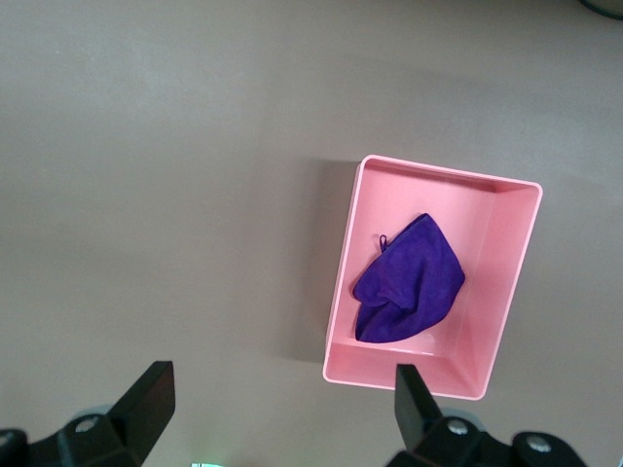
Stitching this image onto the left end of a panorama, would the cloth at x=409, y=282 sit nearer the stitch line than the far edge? yes
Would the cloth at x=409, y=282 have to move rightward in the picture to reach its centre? no
